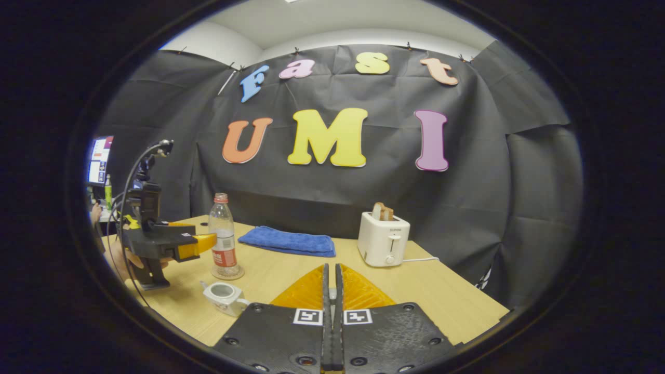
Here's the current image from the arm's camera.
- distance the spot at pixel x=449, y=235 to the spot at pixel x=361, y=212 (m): 0.386
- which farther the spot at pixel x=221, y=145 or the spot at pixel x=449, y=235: spot at pixel x=221, y=145
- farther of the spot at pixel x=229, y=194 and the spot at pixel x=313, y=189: spot at pixel x=229, y=194
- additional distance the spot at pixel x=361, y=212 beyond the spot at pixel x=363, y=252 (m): 0.145
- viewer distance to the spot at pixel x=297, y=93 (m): 0.693
